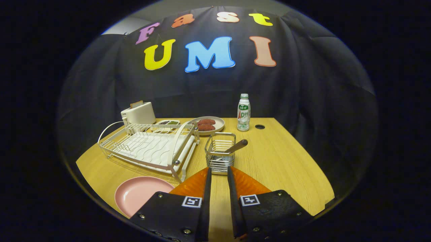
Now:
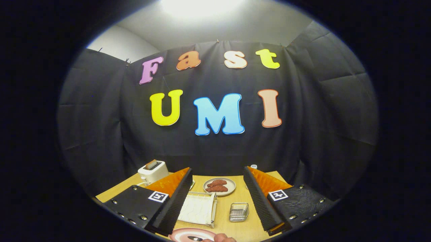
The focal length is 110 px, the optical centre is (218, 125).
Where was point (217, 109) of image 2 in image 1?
[207, 48]
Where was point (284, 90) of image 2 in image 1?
[277, 41]
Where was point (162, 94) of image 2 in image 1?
[156, 46]
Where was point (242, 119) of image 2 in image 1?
[233, 55]
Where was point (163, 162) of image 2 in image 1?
[148, 102]
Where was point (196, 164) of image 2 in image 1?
[185, 105]
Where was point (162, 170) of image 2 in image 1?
[146, 111]
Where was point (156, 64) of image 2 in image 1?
[152, 27]
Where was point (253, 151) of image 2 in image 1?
[245, 89]
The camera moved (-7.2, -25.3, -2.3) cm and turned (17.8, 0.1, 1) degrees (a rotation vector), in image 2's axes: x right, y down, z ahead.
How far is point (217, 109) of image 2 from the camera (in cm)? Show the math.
Same point in image 1: (207, 48)
Lens distortion: too large to triangulate
Estimated depth ~ 72.2 cm
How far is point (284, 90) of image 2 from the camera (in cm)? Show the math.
Same point in image 1: (277, 41)
Lens distortion: too large to triangulate
Estimated depth ~ 68.4 cm
